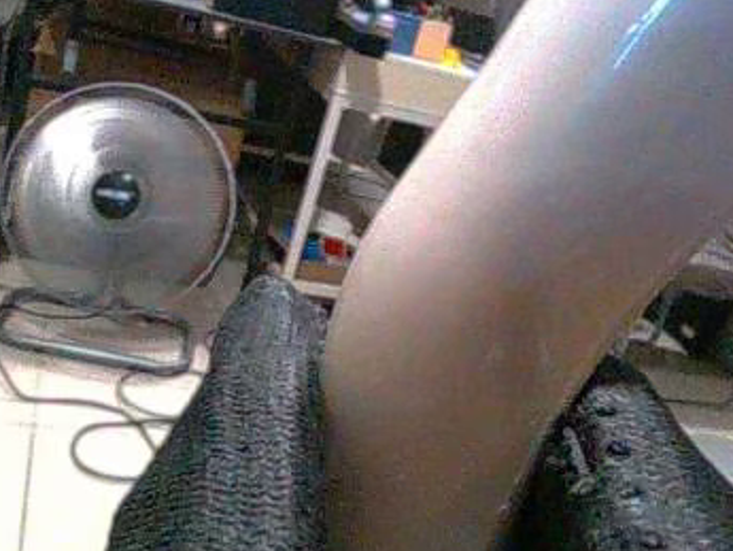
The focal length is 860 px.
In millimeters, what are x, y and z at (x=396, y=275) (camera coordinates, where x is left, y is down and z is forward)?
(-2, 0, 70)

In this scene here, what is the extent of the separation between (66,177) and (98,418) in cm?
41.6

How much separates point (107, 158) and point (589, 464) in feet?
4.938

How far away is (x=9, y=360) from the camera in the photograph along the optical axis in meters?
1.438

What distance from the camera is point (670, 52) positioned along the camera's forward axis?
63 mm

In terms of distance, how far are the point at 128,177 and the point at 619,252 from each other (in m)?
1.478

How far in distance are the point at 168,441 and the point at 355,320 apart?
18 millimetres

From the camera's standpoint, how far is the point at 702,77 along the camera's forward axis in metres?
0.063

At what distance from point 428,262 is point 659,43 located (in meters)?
0.023

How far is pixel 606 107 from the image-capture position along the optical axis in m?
0.064

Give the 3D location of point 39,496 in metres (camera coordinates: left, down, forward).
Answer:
(0.454, 0.306, 1.177)

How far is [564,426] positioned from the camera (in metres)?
0.072

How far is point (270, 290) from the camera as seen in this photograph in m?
0.088

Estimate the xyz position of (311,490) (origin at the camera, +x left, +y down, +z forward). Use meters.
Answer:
(0.004, 0.015, 0.062)

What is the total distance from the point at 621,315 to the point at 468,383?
1.3 centimetres

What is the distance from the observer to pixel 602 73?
0.064 metres

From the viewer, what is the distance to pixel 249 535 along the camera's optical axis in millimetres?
57

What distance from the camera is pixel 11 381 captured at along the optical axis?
1.392 m
